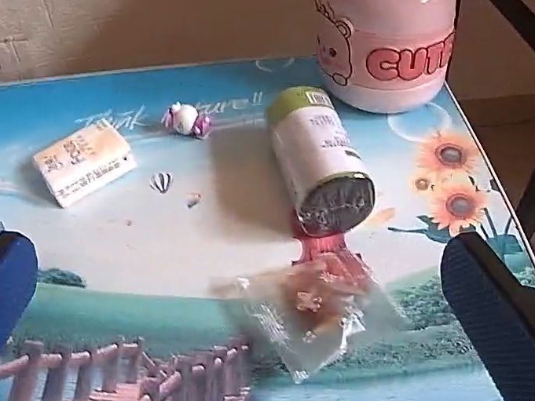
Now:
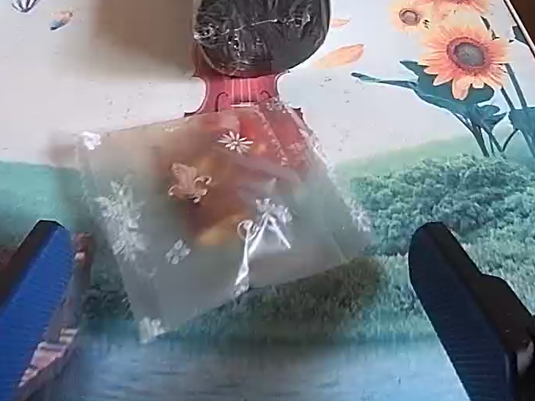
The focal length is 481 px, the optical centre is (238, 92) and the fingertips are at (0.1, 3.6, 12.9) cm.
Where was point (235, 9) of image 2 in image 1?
[322, 202]
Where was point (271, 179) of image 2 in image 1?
[351, 295]
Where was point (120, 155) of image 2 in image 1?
[263, 290]
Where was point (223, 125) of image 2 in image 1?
[319, 268]
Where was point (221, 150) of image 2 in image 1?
[321, 282]
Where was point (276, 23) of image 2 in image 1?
[345, 207]
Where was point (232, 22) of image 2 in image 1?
[320, 209]
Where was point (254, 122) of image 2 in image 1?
[335, 264]
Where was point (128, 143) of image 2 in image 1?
[266, 282]
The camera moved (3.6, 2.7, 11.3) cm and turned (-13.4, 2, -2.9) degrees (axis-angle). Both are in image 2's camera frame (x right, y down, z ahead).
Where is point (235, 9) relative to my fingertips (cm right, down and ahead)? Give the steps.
Same point in image 1: (322, 202)
Lens distortion: too large to triangulate
Depth ≈ 14.5 cm
Right of the camera = (x − centre x) × depth ÷ focal length = (235 − 238) × 14.5 ÷ 481 = -0.1 cm
Down from the camera = (y − centre y) × depth ÷ focal length = (9 − 92) × 14.5 ÷ 481 = -2.5 cm
Offset = (right, down, depth) − fingertips = (-0.1, -2.5, 14.5) − (0.1, 3.6, 12.9) = (-0.2, -6.1, 1.6) cm
Would closing now pinch that exact spot? no
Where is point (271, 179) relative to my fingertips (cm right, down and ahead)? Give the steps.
Same point in image 1: (351, 295)
Lens distortion: too large to triangulate
Depth ≈ 12.8 cm
Right of the camera = (x − centre x) × depth ÷ focal length = (271 − 238) × 12.8 ÷ 481 = 0.9 cm
Down from the camera = (y − centre y) × depth ÷ focal length = (179 − 92) × 12.8 ÷ 481 = 2.3 cm
Offset = (right, down, depth) − fingertips = (0.9, 2.3, 12.8) − (0.1, 3.6, 12.9) = (0.8, -1.3, -0.1) cm
Would closing now pinch that exact spot? maybe
